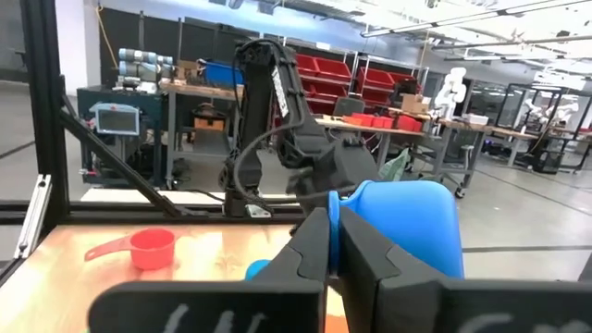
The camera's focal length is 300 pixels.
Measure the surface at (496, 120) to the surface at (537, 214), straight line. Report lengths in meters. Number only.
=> 2.08
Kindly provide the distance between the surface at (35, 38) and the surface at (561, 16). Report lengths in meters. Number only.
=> 6.12
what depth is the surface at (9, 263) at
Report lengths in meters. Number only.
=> 0.47
